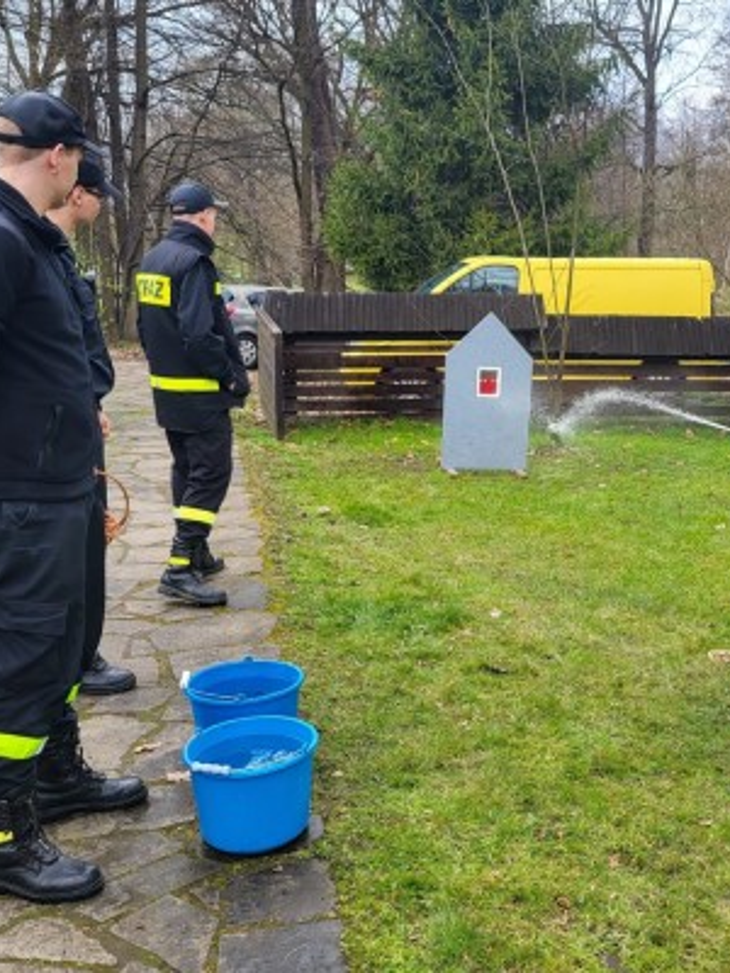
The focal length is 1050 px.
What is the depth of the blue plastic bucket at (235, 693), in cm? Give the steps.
Edge pixels: (182, 692), (304, 674)
Actual size ≈ 39.1 cm
Size in the image = √((304 − 182)² + (692 − 674)²) = 123 px
Distance from the camera = focal length × actual size / size in the image = 1050 × 39.1 / 123 = 333.8 cm
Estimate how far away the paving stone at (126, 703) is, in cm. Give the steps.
Edge pixels: (78, 701), (184, 703)
Actual size ≈ 39.6 cm
Size in the image = √((184 − 78)² + (703 − 701)²) = 106 px
Distance from the camera = focal length × actual size / size in the image = 1050 × 39.6 / 106 = 392.3 cm
